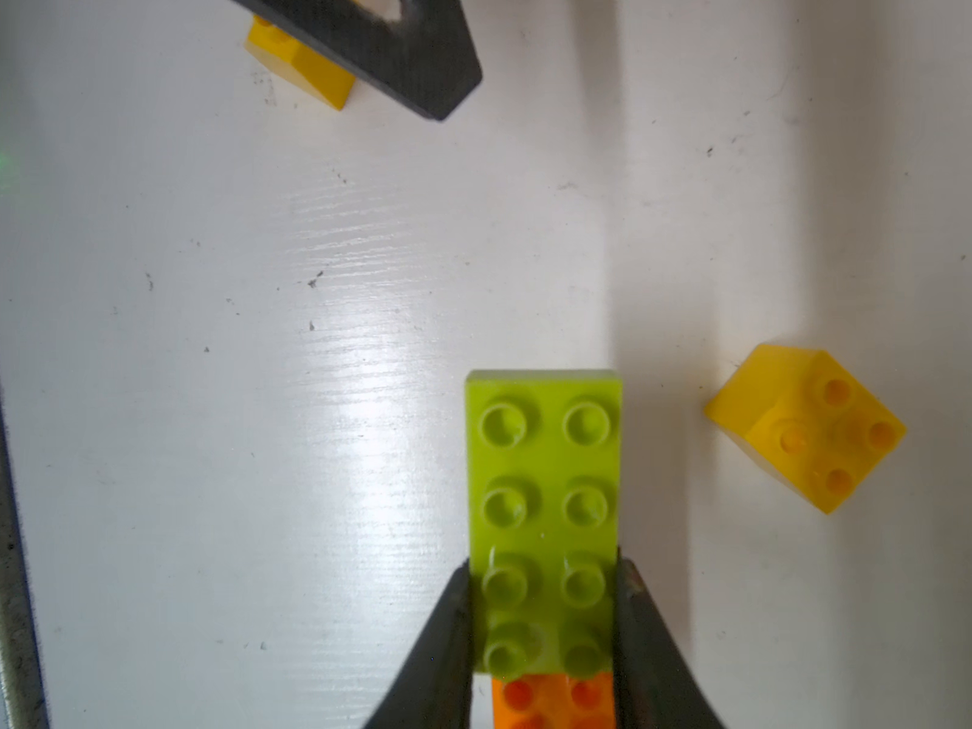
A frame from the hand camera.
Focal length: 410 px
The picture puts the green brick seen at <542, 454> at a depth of 0.079 m.
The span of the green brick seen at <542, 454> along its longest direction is 0.058 m.
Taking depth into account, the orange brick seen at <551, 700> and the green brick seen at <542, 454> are 0.052 m apart.
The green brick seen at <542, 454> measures 0.030 m across.
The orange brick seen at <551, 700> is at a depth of 0.088 m.
